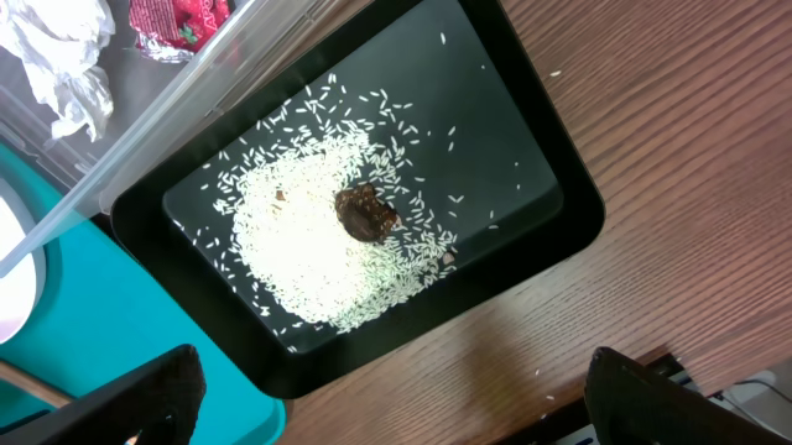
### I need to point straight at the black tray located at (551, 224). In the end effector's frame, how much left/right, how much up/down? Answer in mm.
110 mm right, then 47 mm down

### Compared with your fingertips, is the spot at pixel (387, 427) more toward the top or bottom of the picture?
bottom

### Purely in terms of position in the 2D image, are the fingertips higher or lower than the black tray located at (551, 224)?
lower

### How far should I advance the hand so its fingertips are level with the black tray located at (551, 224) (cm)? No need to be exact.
18 cm

